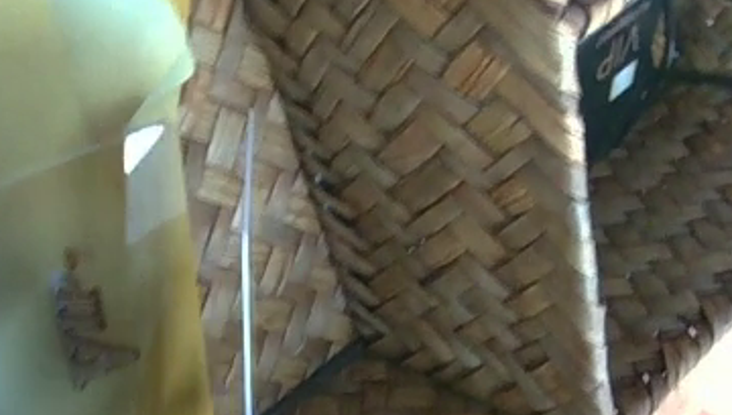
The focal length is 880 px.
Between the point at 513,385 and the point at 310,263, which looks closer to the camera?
the point at 513,385

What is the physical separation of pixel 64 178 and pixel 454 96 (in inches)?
2.80

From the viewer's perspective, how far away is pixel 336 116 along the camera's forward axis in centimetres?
19.2

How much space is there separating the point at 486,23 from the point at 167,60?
0.060 metres

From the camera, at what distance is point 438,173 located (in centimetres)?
17.8

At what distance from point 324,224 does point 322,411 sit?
1.88 inches

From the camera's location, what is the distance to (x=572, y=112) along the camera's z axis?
14.7cm

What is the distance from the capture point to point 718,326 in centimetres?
21.2

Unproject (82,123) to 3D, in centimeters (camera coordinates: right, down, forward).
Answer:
(-5.1, -1.5, 15.5)

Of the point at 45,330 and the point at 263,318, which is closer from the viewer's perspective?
the point at 45,330

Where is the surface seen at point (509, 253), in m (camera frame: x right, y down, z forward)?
(0.027, 0.009, 0.175)

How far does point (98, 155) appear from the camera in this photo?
0.159 meters

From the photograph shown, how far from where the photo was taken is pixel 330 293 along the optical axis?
230mm

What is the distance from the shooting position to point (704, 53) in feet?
0.983

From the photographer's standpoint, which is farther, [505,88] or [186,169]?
[186,169]

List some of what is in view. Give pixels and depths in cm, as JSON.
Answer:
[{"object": "thin credit card", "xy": [247, 279], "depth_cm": 20.2}]

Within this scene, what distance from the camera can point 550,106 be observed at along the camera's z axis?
0.482 ft

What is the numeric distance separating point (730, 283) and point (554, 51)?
0.361ft
